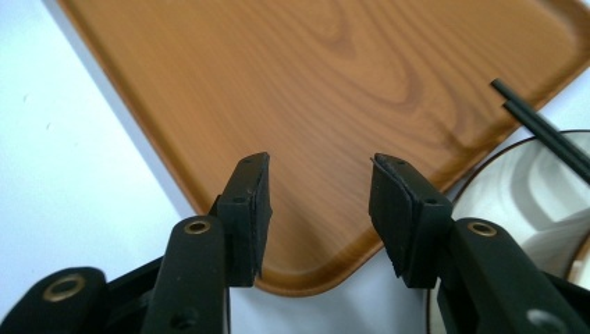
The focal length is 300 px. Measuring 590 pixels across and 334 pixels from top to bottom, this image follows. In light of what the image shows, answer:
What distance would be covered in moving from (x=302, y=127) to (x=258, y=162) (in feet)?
0.22

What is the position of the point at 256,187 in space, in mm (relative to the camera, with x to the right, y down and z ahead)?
(-10, 6, 82)

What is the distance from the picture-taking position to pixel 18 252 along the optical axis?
129 mm

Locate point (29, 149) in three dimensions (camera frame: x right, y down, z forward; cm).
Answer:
(-12.8, -0.8, 14.5)

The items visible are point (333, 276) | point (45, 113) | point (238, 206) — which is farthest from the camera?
point (45, 113)

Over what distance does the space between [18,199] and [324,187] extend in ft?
0.46

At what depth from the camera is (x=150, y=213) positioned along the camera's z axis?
5.44 inches

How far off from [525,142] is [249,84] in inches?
5.27

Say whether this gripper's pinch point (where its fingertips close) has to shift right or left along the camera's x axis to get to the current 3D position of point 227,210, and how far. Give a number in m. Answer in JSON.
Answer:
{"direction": "left", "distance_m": 0.025}

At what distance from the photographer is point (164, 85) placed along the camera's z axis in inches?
6.35

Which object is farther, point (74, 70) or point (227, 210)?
point (74, 70)

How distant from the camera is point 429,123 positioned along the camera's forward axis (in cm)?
16.4

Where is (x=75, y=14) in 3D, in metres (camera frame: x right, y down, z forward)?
(-0.126, -0.087, 0.173)

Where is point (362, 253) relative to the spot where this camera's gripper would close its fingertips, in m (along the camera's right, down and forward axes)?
(0.020, 0.031, 0.018)

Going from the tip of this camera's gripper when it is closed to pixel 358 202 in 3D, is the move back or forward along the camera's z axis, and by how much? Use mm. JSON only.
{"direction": "forward", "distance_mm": 33}

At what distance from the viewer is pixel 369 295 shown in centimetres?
13.2

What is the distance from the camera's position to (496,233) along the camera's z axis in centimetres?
6.6

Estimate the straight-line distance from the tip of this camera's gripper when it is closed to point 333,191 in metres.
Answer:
0.04

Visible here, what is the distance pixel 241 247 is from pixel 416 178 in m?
0.05

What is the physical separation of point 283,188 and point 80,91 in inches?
4.67

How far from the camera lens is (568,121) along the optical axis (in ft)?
0.57

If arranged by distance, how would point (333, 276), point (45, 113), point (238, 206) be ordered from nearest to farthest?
point (238, 206)
point (333, 276)
point (45, 113)

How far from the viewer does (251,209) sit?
75 millimetres

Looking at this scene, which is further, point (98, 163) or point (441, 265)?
point (98, 163)

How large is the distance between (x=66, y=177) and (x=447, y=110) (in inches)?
7.77

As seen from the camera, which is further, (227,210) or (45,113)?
(45,113)

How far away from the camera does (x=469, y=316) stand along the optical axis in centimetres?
6.2
